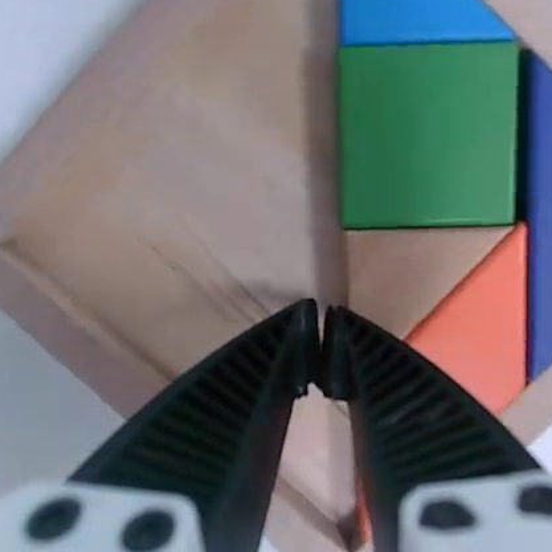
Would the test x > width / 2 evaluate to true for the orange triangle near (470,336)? Yes.
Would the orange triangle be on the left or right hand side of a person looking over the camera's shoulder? Right.
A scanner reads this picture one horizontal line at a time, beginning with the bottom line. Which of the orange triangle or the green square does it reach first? The orange triangle.
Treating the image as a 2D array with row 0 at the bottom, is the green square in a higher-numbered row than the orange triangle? Yes.
